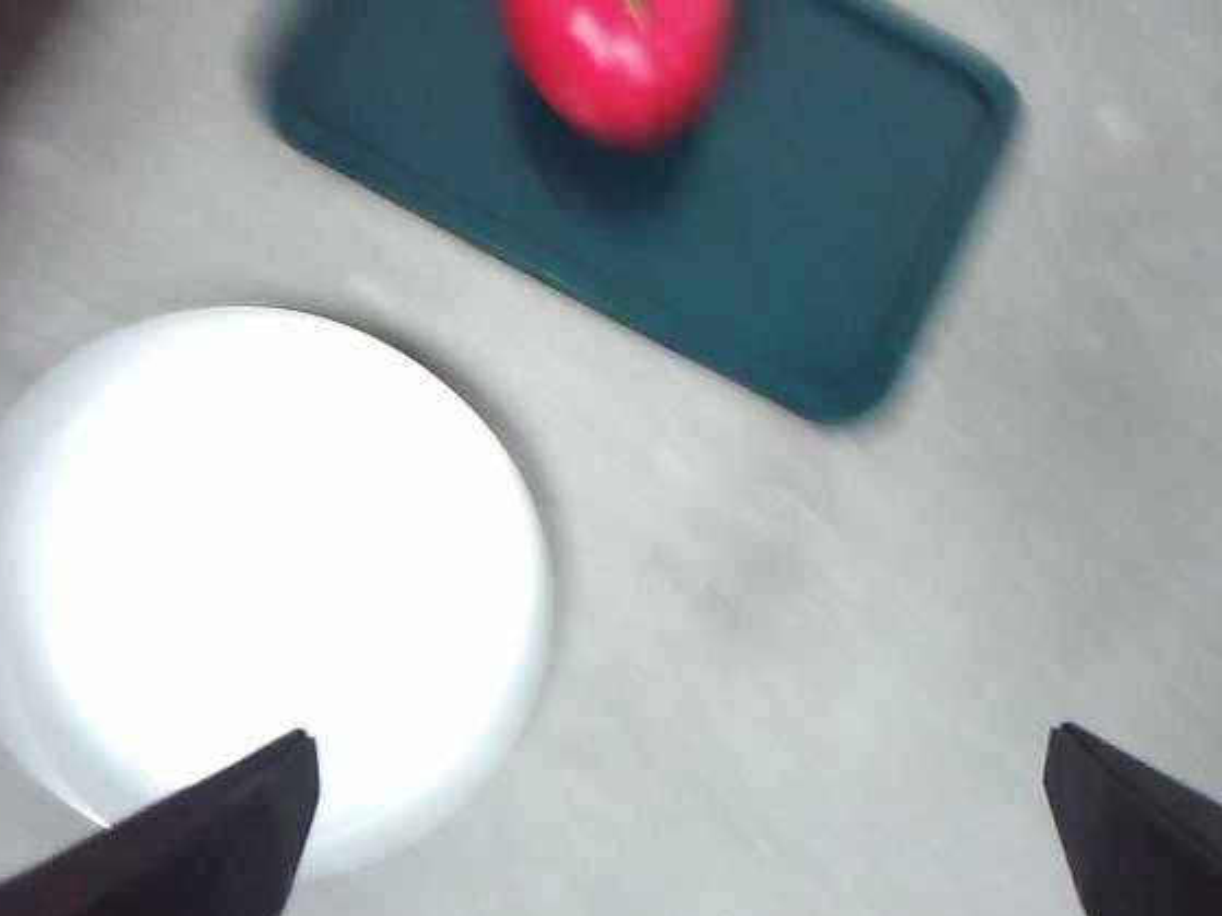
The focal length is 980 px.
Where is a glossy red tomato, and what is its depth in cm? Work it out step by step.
Position in the image: (628, 71)
Edges: (527, 74), (720, 74)
Apparent size = 720 − 527 = 193 px
Real size ≈ 6.7 cm
Depth = focal length × real size ÷ apparent size = 980 × 6.7 ÷ 193 = 34.0 cm
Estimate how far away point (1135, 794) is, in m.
0.10
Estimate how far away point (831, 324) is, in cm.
38.6
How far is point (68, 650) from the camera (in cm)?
34.0
